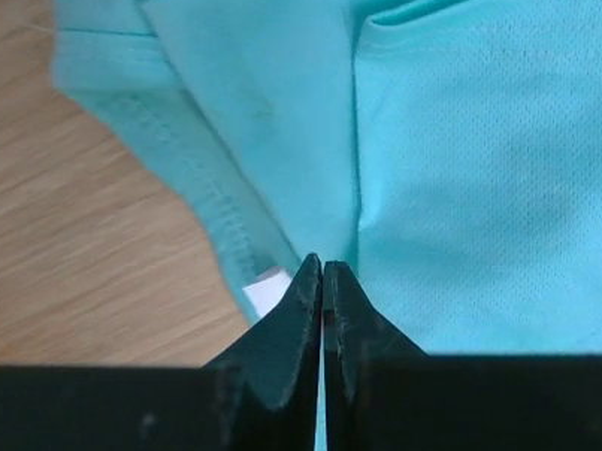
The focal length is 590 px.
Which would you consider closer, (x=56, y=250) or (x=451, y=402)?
(x=451, y=402)

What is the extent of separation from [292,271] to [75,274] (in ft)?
0.23

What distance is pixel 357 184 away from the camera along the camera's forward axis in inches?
6.90

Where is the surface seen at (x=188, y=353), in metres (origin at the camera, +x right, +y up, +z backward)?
(-0.038, -0.044, -0.208)

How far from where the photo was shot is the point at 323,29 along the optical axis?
157mm

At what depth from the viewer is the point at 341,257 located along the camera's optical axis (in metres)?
0.18

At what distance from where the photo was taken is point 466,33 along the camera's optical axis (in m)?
0.16

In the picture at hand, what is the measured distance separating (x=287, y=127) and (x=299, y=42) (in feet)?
0.08

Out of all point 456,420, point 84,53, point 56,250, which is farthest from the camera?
point 56,250

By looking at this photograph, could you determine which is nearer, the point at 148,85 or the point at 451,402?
the point at 451,402

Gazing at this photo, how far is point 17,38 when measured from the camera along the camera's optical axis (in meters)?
0.16

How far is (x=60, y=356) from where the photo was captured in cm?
20.6

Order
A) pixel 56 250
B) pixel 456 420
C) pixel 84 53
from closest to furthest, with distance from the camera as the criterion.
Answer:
pixel 456 420 → pixel 84 53 → pixel 56 250

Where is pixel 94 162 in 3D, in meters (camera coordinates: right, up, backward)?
(-0.062, 0.019, -0.179)

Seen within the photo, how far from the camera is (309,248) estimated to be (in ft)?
0.60

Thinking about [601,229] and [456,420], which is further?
[601,229]

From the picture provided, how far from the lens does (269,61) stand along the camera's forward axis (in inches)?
6.30

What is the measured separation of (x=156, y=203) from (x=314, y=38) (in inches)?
2.80

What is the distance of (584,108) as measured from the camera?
16.2cm

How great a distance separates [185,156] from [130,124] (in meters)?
0.02

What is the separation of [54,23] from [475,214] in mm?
131

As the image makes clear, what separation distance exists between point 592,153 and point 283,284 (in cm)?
10.2

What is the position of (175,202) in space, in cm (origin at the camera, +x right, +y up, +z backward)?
(-3.9, 0.7, -18.5)
